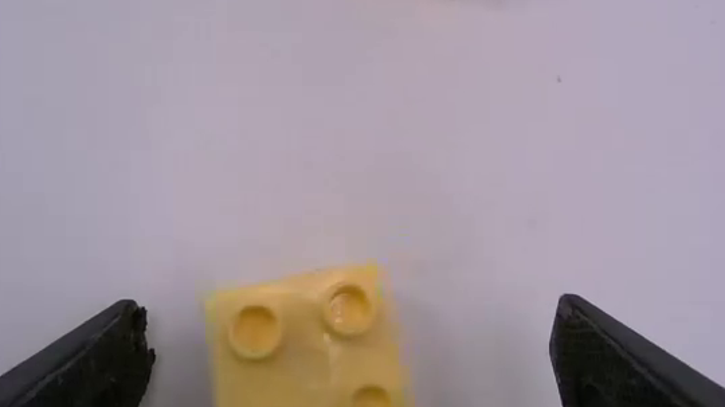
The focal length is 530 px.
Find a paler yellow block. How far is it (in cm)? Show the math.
Pixel: (310, 376)
Endpoints: (213, 379), (399, 357)
Size in pixels = √((399 - 213)² + (379 - 357)²) = 187 px
True size ≈ 3.2 cm
Distance from the camera = focal length × true size / size in pixels = 530 × 3.2 / 187 = 9.1 cm
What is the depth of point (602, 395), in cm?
7.9
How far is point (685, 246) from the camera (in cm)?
13.3
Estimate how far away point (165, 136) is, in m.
0.118
